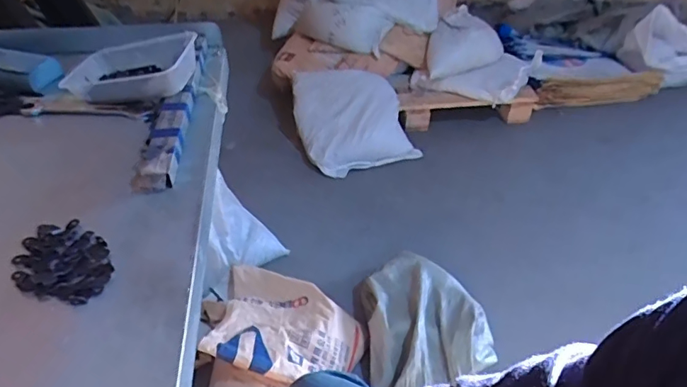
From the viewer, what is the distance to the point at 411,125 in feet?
6.71

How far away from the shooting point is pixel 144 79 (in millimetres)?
600

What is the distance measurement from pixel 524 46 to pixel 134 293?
8.293 feet

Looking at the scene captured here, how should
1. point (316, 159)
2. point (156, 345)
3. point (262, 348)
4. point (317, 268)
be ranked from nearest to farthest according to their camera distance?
point (156, 345), point (262, 348), point (317, 268), point (316, 159)

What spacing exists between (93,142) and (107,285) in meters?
0.22

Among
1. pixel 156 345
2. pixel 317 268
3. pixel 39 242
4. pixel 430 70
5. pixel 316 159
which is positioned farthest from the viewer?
pixel 430 70

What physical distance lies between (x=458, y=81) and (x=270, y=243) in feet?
3.58

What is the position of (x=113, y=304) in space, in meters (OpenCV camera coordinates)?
(-0.186, 0.090, 0.406)

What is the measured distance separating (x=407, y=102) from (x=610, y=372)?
191.3 cm

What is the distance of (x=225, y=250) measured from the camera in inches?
56.09

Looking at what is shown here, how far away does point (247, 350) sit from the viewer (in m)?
1.09

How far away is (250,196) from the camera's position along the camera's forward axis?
1.71 meters

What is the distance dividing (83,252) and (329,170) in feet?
4.67

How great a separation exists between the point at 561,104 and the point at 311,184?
53.55 inches

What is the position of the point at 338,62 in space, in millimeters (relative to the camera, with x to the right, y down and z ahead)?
(-19, -546, 2084)

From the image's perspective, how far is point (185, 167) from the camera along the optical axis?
544mm

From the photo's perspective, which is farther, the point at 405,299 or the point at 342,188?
the point at 342,188

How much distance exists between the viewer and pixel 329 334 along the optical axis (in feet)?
3.97

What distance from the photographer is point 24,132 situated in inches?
23.25

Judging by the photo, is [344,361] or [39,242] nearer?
[39,242]

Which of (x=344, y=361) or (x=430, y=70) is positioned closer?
(x=344, y=361)

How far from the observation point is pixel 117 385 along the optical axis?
1.156 ft

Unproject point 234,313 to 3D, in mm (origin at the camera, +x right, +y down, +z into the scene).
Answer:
(-267, 295, 1233)
